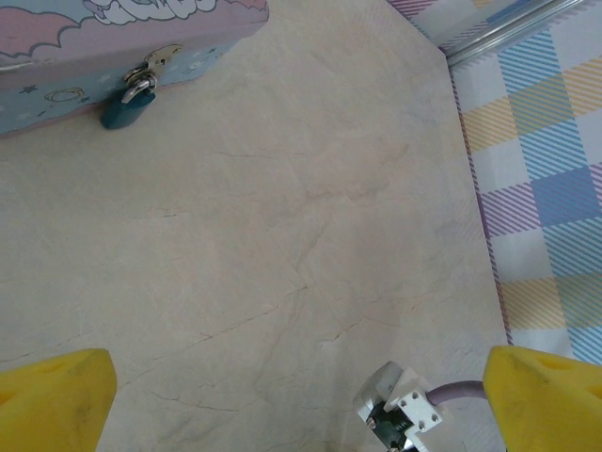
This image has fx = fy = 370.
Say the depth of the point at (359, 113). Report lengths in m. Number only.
0.431

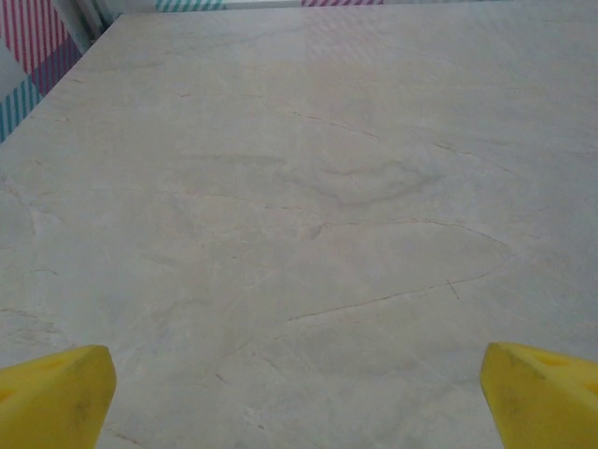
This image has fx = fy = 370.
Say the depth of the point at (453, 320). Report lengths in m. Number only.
0.167

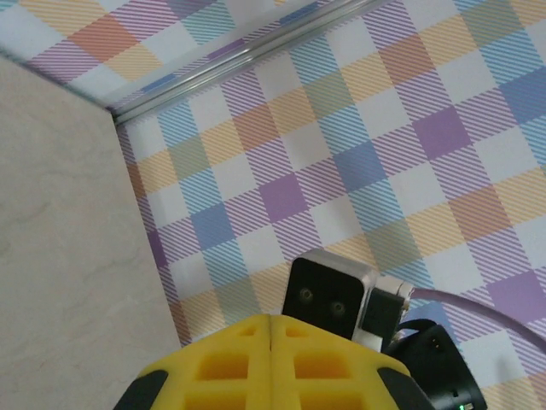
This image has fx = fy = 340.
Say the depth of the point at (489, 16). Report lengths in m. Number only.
0.683

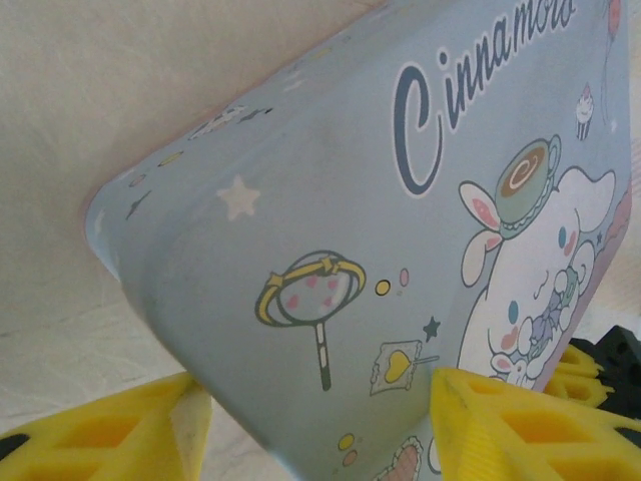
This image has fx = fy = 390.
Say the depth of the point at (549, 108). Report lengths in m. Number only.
0.115

